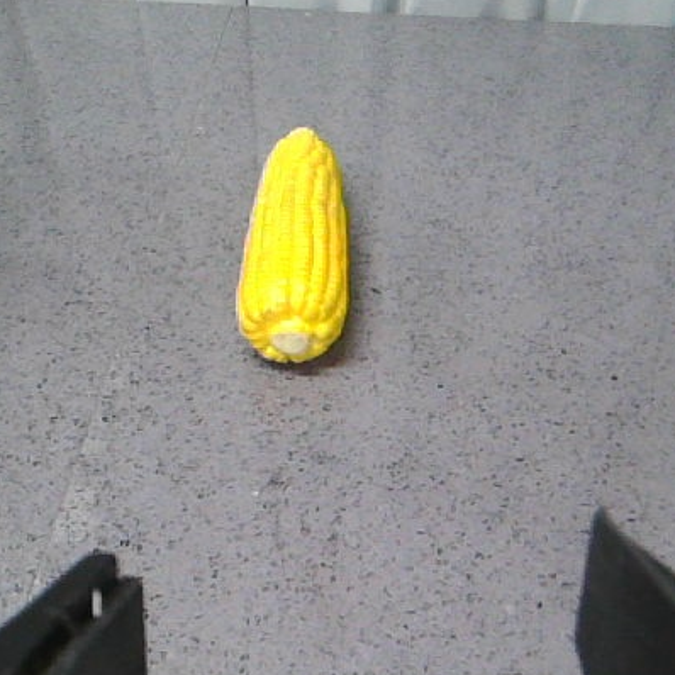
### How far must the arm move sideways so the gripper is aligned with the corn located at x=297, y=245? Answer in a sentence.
The left-right offset of the corn located at x=297, y=245 with respect to the end effector is 2.5 centimeters left.

